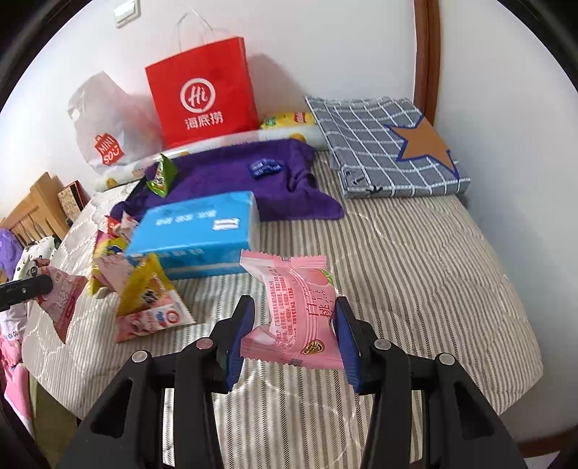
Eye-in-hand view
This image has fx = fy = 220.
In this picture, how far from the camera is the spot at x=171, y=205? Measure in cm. 24.9 centimetres
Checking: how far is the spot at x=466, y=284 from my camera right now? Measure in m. 0.211 metres
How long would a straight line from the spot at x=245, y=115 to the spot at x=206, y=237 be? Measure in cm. 35.0 centimetres
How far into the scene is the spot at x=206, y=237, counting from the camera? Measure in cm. 20.8 centimetres
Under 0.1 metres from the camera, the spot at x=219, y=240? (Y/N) N
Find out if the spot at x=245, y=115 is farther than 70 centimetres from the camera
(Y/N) N
